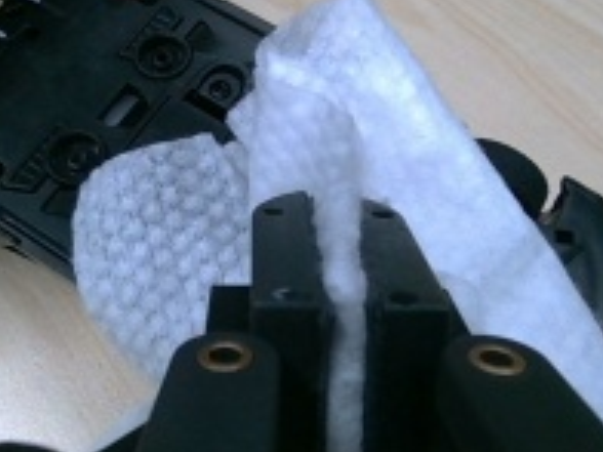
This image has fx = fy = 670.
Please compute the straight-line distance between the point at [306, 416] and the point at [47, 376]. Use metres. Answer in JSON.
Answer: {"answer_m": 0.081}
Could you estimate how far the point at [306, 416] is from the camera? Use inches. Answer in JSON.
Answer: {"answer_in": 3.0}
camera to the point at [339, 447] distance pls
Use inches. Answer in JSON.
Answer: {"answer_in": 3.2}
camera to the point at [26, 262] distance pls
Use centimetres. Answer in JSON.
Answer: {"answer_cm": 15.0}
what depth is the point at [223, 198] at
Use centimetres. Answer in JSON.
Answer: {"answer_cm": 10.4}
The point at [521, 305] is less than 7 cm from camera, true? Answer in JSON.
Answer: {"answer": false}
